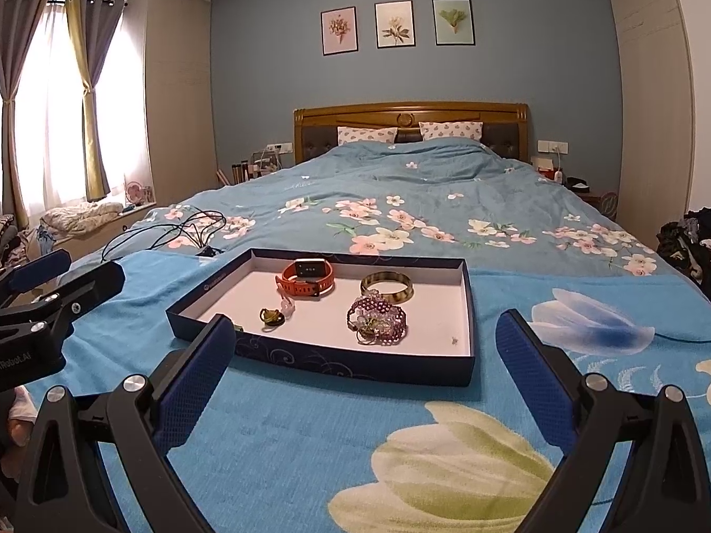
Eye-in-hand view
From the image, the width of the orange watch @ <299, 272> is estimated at 7.4 centimetres.
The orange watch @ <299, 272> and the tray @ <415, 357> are 23.6 centimetres apart.
